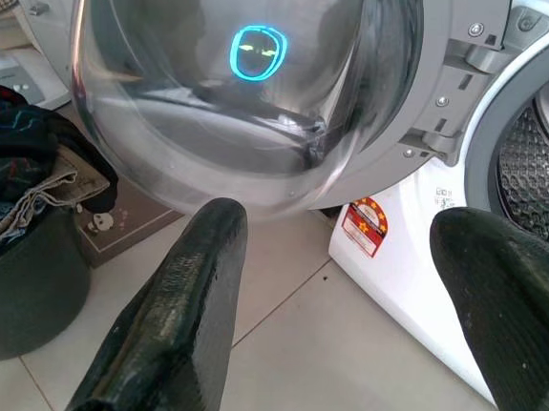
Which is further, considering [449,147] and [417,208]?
[417,208]

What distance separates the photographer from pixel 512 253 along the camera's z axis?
68mm

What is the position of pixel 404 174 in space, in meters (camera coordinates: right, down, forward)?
(0.149, -0.035, 0.442)

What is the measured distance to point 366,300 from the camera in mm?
710

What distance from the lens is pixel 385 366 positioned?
633mm

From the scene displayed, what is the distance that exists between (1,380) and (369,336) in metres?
0.568

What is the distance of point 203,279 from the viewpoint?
64mm

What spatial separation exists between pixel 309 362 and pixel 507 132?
449 millimetres

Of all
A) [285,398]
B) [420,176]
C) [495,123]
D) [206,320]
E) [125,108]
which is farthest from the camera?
[285,398]

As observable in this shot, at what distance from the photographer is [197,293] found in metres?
0.062

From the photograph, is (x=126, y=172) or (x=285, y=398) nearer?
(x=126, y=172)

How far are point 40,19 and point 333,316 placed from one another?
0.584 m

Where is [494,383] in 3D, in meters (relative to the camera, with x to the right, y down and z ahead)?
(0.042, 0.034, 0.073)

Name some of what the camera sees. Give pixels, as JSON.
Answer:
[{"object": "dark bucket", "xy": [27, 290]}]

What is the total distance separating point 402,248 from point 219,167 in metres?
0.309

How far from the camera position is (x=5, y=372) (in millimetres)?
586

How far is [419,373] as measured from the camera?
2.067ft

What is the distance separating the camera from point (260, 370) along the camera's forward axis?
2.031 ft
